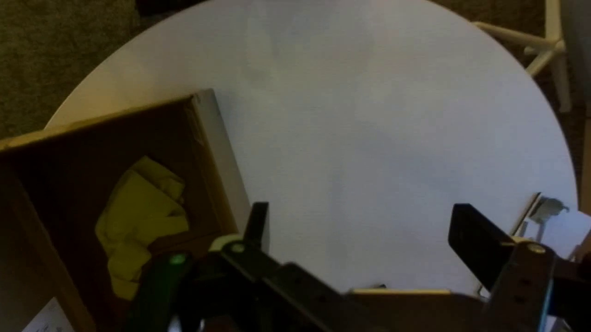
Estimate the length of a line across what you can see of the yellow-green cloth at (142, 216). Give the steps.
Physical span: about 22.9 cm
Edge pixels: (108, 261), (176, 175)
Apparent span = sqrt((176 - 108)^2 + (261 - 175)^2) = 110 px
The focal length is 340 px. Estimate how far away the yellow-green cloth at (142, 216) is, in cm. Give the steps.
Distance = focal length * physical span / apparent span = 340 * 22.9 / 110 = 70.8 cm
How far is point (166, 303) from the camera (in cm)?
8.8
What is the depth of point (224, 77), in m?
0.659
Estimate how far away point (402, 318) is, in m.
0.086
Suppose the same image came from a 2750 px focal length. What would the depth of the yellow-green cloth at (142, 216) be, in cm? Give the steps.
Distance = focal length * physical span / apparent span = 2750 * 22.9 / 110 = 572.5 cm
